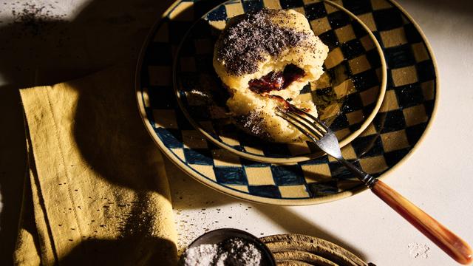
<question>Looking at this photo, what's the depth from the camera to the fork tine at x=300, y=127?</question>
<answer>About 60.4 cm</answer>
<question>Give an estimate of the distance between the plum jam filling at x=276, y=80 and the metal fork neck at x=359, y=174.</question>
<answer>About 11.5 cm</answer>
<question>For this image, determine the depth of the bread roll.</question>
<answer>About 62.5 cm</answer>
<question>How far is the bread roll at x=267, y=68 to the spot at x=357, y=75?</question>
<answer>About 8.3 cm</answer>
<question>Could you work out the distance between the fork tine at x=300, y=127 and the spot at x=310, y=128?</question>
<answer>About 0.8 cm</answer>
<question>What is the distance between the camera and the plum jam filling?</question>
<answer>About 63.4 cm</answer>
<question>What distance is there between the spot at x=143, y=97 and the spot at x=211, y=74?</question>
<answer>About 7.0 cm</answer>
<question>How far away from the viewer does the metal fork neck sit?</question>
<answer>About 58.2 cm</answer>
